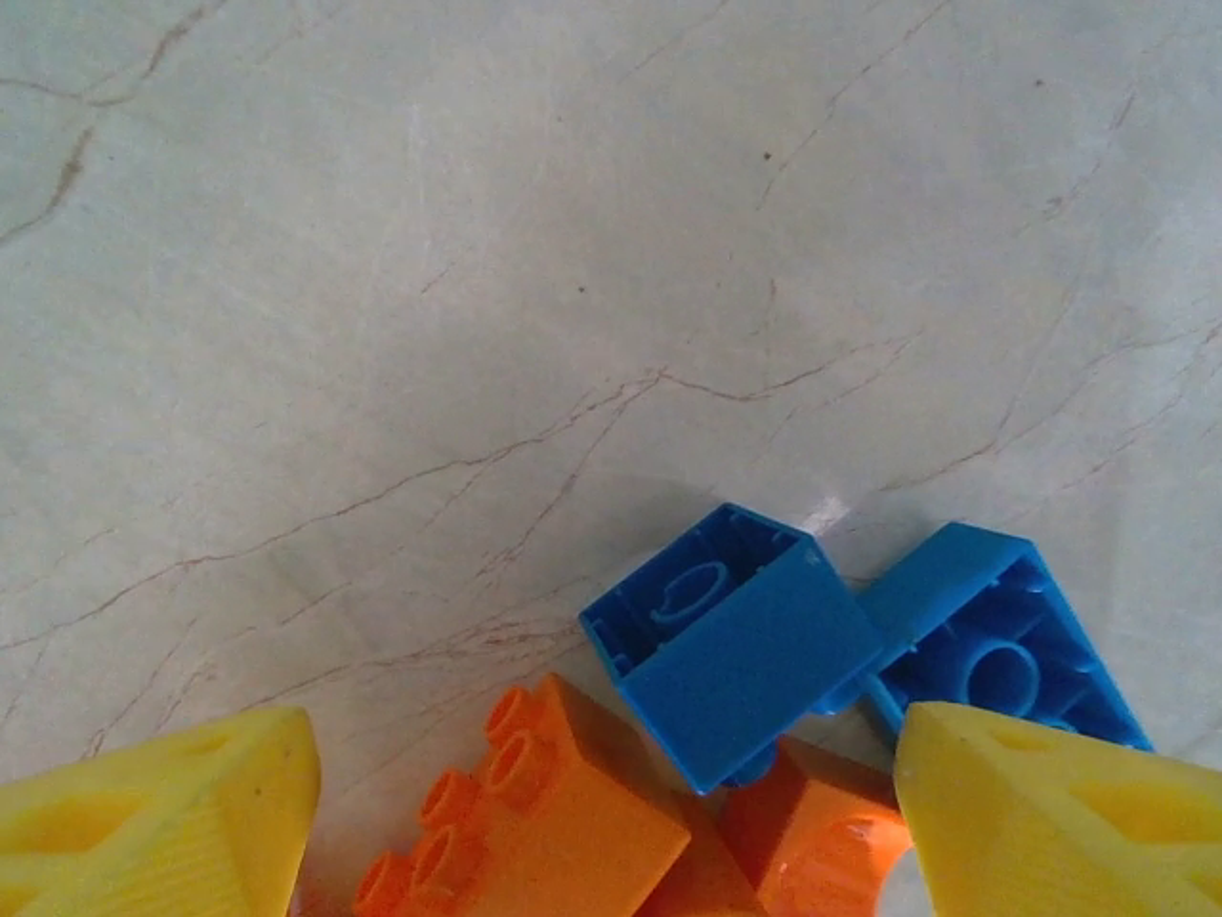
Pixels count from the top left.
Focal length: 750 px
Tell me the distance from the viewpoint to the blue lego at 736,635.
About 9.4 centimetres

Find the true width of the blue lego at 736,635.
About 3.1 centimetres

Guess how far the long orange lego at 816,831 is from the lens.
About 11.3 centimetres

